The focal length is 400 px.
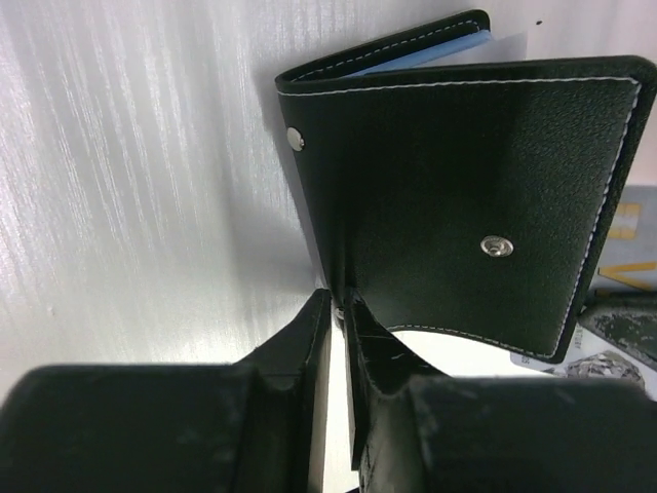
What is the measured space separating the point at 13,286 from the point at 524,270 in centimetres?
14.4

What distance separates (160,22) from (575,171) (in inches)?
4.10

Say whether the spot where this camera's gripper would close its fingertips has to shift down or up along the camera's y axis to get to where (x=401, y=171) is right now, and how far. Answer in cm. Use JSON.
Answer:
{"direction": "up", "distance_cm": 4.0}

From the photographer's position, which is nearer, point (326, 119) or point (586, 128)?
point (586, 128)

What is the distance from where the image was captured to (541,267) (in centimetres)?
11.3

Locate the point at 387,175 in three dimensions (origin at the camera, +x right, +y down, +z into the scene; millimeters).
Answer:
(15, -20, 113)

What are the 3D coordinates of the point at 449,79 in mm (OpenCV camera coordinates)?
(26, -38, 91)

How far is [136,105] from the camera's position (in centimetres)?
10.1

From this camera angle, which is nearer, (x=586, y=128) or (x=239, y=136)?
(x=586, y=128)

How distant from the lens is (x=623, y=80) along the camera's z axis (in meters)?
0.077

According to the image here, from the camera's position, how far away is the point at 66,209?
0.347 feet

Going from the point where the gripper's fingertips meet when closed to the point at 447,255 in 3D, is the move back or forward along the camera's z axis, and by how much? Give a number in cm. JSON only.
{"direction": "back", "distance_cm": 2.5}

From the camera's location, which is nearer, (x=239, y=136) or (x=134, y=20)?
(x=134, y=20)

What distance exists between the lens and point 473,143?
0.098 metres

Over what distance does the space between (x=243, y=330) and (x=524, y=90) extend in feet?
0.379

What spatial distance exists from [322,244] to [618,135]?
8.6 cm

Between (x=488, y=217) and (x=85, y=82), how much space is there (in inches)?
4.24

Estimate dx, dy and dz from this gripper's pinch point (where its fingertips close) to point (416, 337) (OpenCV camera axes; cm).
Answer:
(3.7, 2.3, 3.7)

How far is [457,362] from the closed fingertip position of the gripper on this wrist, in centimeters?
9.7

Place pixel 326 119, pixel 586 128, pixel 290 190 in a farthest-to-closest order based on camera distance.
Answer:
pixel 290 190 > pixel 326 119 > pixel 586 128

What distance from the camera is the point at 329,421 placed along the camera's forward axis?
192 mm

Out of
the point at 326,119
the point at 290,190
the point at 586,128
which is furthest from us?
the point at 290,190

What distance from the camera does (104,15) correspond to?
91 mm

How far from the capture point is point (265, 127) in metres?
0.117

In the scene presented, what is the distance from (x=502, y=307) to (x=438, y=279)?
0.073ft

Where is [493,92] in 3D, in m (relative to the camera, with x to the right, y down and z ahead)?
(0.035, -0.034, 0.089)

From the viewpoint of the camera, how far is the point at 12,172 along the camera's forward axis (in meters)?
0.097
